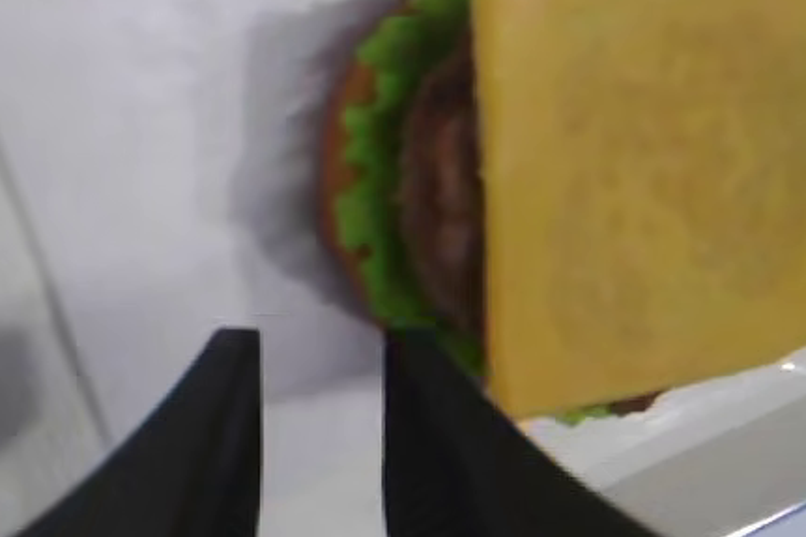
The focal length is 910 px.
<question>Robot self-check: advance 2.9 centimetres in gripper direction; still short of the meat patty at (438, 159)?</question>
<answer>yes</answer>
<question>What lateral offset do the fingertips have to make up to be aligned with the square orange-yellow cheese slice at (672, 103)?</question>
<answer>With respect to the gripper tips, the lateral displacement of the square orange-yellow cheese slice is 6.3 centimetres to the right.</answer>
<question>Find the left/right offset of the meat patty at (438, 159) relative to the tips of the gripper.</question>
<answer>Lining my fingers up with the meat patty at (438, 159) takes a sideways move of 2.0 centimetres to the right.</answer>
